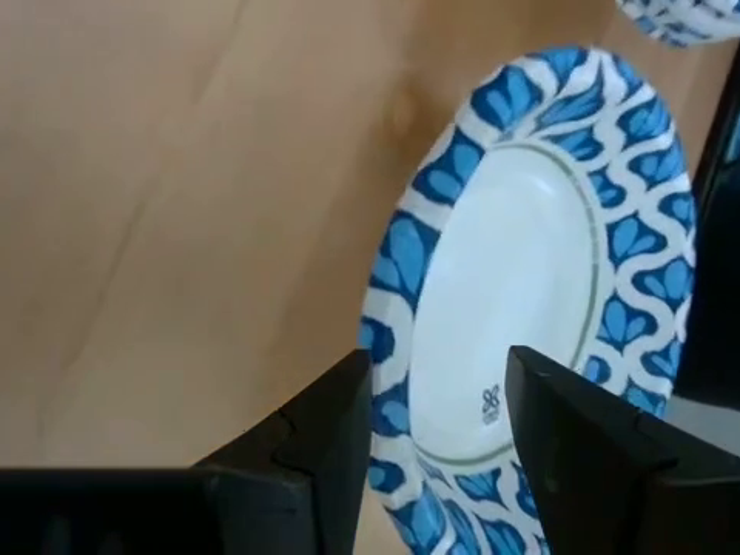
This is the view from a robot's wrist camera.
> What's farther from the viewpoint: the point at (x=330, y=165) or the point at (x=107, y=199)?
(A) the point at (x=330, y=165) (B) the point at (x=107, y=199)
(A)
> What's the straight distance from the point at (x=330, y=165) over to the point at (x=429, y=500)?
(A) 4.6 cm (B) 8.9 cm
(B)
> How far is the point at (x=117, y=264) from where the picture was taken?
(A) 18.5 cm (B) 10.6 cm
(B)
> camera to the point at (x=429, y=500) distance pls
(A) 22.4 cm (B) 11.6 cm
(B)
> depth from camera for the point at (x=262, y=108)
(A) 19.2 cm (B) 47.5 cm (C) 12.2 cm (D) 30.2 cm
(C)
